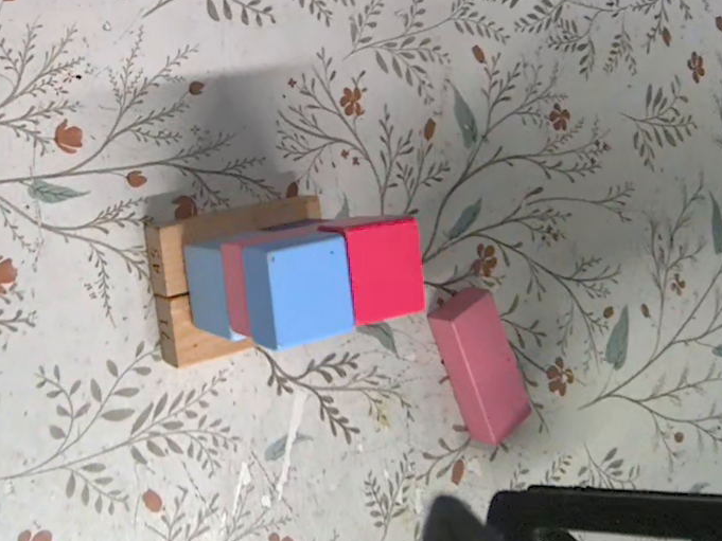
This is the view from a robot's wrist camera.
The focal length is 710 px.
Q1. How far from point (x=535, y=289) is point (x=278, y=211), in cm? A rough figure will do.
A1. 17cm

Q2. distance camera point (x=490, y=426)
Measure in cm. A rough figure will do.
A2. 38cm

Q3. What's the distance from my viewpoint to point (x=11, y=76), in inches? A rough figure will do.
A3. 9in

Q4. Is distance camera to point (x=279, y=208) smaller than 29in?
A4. yes

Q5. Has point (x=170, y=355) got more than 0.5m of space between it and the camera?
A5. no

